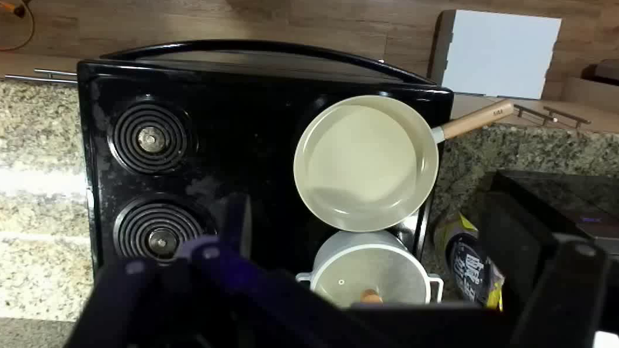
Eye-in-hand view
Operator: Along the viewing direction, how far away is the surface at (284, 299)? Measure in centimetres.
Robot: Around 8.9 centimetres.
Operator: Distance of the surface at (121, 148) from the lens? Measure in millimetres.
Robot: 717 millimetres from the camera.
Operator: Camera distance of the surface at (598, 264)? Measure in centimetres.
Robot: Estimated at 11.4 centimetres.
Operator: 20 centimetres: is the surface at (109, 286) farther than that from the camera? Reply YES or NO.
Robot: NO
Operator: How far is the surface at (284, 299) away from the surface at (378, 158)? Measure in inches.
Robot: Straight line: 27.7 inches.
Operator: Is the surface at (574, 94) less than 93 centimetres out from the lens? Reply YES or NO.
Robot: NO
